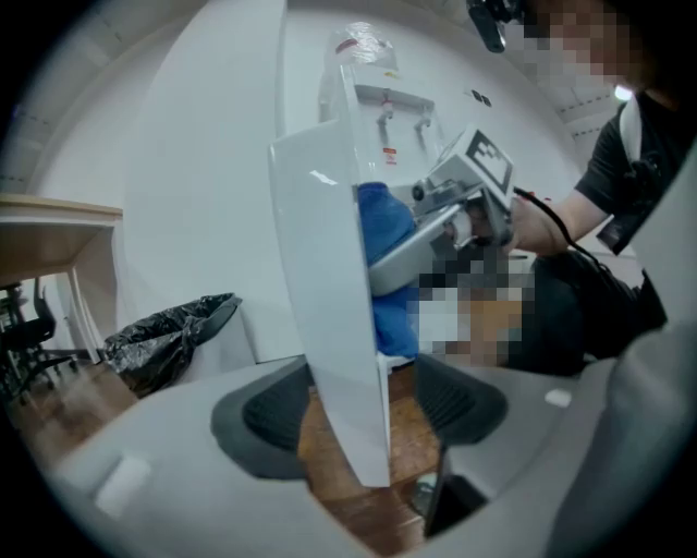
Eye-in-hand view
How far away from the viewer does the spot at pixel [252, 296] sit? Use a full sentence. -> The depth of the spot at pixel [252, 296] is 338 mm.
From the camera, how far is the spot at pixel [456, 197]? Use a full sentence. -> Seen from the camera, the spot at pixel [456, 197] lies at a depth of 112 mm.
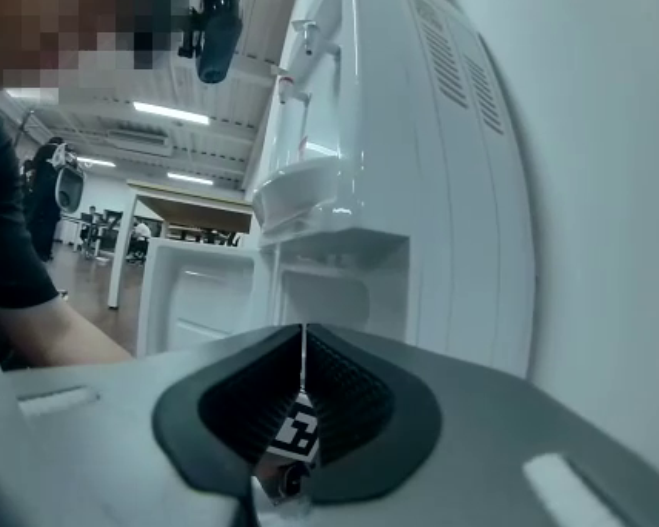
How far away from the viewer does the spot at pixel [465, 353] sit? Use a full sentence. -> The depth of the spot at pixel [465, 353] is 177 mm.
From the camera, how far is the spot at pixel [401, 71]? Use a full sentence. -> Seen from the camera, the spot at pixel [401, 71] lies at a depth of 147 mm.
